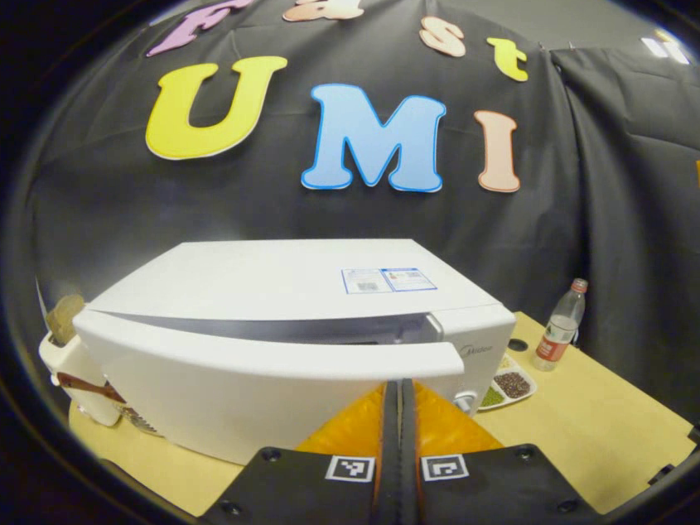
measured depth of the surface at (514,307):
0.778 metres
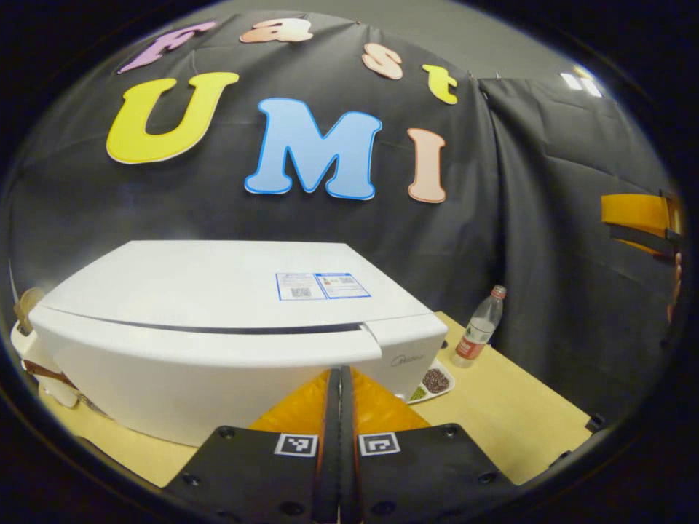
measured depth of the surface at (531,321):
0.703 metres
